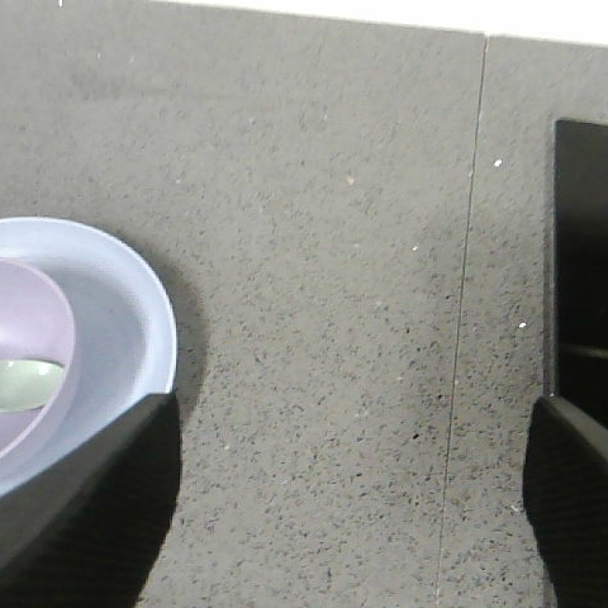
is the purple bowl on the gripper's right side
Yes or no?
no
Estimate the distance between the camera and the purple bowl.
39.0cm
